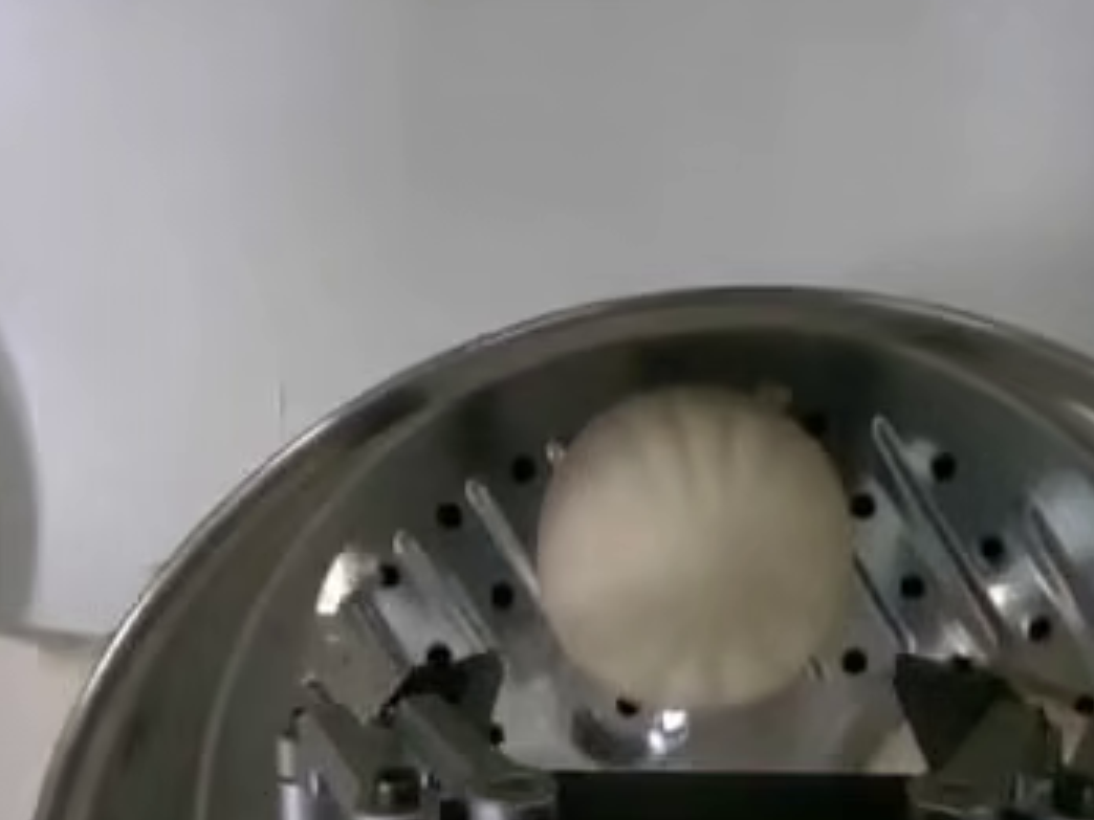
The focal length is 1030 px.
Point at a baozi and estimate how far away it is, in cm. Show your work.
Pixel: (696, 541)
Endpoints: (693, 388), (693, 711)
Size in the image = 711 − 388 = 323 px
True size ≈ 7.4 cm
Depth = focal length × true size ÷ size in the image = 1030 × 7.4 ÷ 323 = 23.6 cm
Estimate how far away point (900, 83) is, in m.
0.400
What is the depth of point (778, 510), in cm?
22.5
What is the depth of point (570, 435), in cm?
26.5
